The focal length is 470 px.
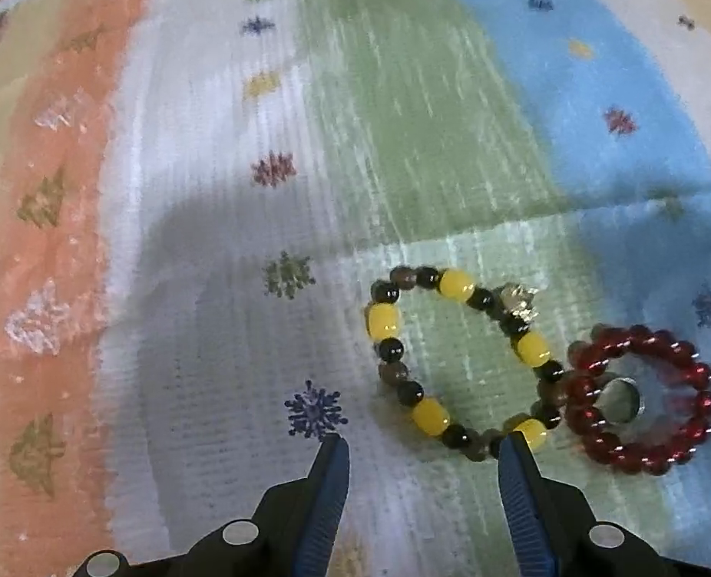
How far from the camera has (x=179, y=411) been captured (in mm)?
176

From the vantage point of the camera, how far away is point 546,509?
8.0 cm

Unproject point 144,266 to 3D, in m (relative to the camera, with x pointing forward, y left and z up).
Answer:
(0.203, 0.097, 0.012)

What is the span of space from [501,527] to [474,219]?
13.2 centimetres

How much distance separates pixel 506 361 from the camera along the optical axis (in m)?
0.181

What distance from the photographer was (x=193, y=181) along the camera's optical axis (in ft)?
0.720

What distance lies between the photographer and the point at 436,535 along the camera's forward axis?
0.156 m

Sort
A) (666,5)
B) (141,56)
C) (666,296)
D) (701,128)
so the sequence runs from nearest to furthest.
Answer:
(666,296)
(701,128)
(141,56)
(666,5)

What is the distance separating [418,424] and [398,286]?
0.057 m

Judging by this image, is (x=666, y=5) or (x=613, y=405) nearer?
(x=613, y=405)

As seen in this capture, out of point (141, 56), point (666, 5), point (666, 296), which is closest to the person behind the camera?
point (666, 296)

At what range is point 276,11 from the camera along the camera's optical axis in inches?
10.78

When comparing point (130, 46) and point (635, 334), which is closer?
point (635, 334)

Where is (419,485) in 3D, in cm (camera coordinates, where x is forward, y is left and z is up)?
(16.3, -2.3, -7.3)

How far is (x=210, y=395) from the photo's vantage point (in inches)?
7.01

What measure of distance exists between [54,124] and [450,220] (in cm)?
25.4

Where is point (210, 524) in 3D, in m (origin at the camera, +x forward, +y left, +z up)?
(0.157, 0.058, -0.087)

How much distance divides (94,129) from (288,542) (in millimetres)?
260

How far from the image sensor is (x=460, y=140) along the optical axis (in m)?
0.224

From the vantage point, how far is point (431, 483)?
0.164 meters

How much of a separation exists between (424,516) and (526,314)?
0.301 ft

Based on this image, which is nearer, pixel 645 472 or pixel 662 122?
pixel 645 472

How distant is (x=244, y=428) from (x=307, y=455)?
0.027 metres
